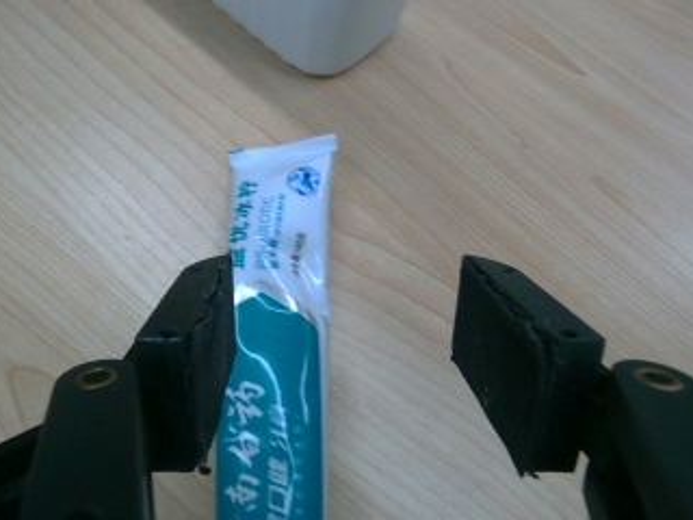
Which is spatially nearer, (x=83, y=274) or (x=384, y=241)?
(x=83, y=274)

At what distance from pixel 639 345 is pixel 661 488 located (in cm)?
17.1

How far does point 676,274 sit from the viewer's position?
0.218 m

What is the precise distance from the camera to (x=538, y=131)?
23.3 centimetres

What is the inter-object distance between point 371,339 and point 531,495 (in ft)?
0.254

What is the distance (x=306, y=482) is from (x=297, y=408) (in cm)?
2.2

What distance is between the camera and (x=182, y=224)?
0.179 metres

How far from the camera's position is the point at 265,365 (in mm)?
147

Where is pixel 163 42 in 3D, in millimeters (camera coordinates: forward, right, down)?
(211, -85, -101)

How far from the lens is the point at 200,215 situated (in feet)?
0.596

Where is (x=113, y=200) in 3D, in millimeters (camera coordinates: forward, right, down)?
(176, -91, -23)

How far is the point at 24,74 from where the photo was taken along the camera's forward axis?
190mm

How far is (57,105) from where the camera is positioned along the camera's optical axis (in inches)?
7.38

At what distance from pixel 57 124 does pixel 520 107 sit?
0.211m

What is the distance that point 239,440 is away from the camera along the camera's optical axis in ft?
0.456

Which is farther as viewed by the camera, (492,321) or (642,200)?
(642,200)
